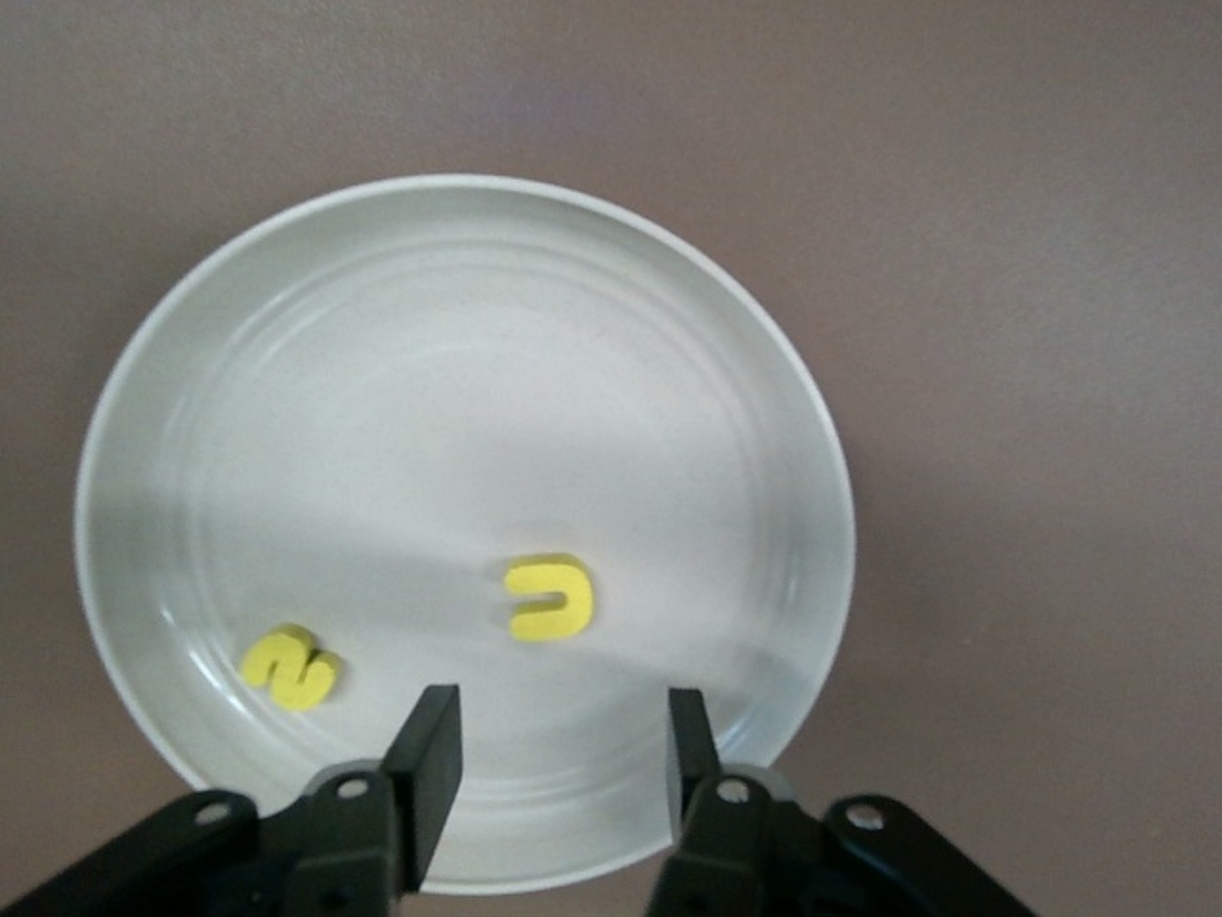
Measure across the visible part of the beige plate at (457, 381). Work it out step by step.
Physical size: about 19.7 cm
Edge pixels: (115, 367), (821, 683)
Apparent size = sqrt((821 - 115)^2 + (683 - 367)^2) = 773 px
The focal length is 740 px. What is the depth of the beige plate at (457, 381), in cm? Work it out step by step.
Depth = focal length * physical size / apparent size = 740 * 19.7 / 773 = 18.9 cm
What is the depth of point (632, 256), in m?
0.182
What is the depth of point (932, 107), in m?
0.194
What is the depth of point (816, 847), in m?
0.109
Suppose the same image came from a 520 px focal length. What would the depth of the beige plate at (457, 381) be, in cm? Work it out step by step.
Depth = focal length * physical size / apparent size = 520 * 19.7 / 773 = 13.3 cm
